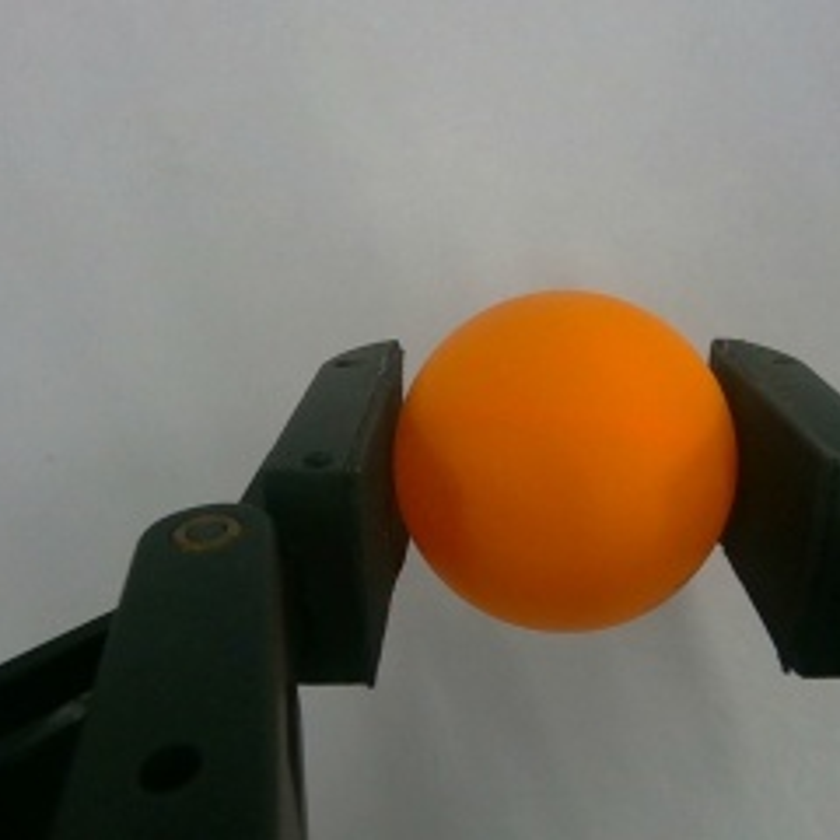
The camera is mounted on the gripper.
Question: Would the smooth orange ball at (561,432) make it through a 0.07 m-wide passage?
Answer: Yes.

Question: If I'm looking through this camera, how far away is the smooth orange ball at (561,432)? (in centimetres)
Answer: 8.8

